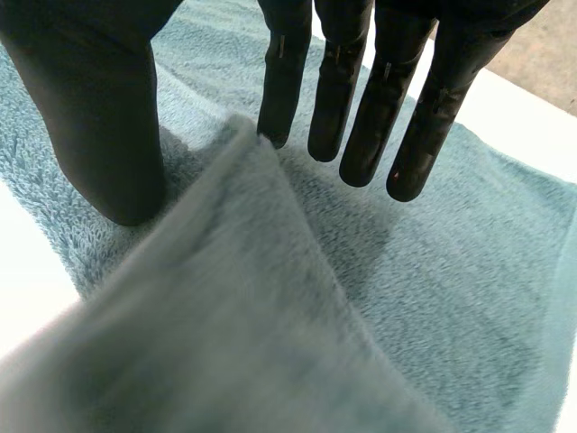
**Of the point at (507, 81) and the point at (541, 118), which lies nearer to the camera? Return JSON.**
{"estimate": "point at (541, 118)"}

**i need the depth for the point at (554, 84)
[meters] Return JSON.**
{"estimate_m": 0.57}

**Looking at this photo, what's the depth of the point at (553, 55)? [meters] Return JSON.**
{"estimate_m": 0.56}

